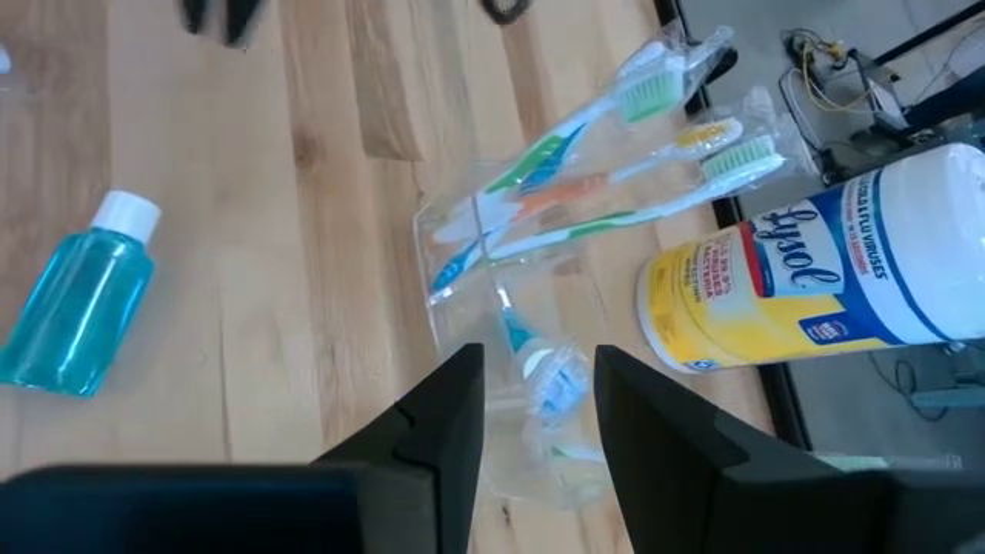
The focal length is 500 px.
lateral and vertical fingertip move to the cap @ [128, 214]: left: 17.6 cm, up: 0.4 cm
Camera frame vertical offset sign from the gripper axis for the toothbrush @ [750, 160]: up
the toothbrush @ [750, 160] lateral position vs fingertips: right: 9.9 cm
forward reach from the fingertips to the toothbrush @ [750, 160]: 12.0 cm
